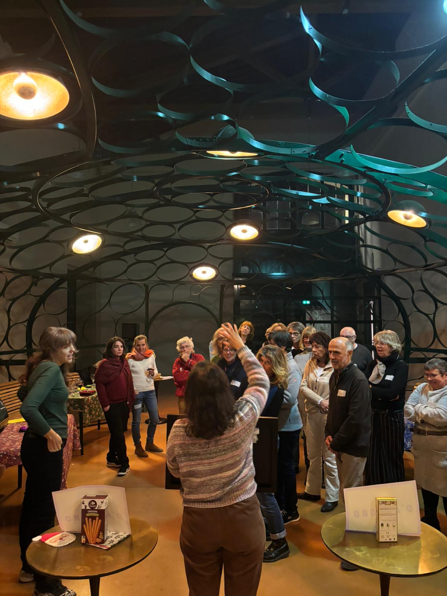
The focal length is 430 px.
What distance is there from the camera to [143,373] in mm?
5812

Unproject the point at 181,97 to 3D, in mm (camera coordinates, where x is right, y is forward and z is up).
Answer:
(-820, 8555, 3969)

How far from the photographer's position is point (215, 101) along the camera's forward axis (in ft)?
28.5

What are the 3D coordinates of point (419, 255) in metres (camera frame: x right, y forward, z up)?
(3.23, 7.14, 0.70)

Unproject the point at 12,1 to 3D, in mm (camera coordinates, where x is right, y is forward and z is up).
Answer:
(-2590, 5316, 3637)

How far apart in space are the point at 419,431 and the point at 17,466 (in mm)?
4423

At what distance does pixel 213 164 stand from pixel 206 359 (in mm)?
4756

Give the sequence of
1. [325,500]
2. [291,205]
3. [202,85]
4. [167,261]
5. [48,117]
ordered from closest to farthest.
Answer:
[48,117] → [325,500] → [291,205] → [202,85] → [167,261]

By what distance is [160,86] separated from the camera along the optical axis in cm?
274

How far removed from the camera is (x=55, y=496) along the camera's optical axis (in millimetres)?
2135

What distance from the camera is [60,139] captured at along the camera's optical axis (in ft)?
27.8

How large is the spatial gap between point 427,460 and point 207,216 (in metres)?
7.05

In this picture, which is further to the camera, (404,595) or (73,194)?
(73,194)

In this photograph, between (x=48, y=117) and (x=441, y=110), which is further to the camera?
(x=441, y=110)

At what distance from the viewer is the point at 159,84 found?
2.76 metres

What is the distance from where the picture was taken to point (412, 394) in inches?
152

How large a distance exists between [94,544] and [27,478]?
99 centimetres

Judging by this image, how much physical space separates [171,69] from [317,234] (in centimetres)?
430

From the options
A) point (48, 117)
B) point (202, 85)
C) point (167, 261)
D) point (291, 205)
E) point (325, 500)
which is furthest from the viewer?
point (167, 261)

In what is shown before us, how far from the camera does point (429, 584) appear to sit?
300cm

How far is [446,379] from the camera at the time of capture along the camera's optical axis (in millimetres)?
3471

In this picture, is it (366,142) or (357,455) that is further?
(366,142)

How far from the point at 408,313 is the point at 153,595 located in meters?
5.82
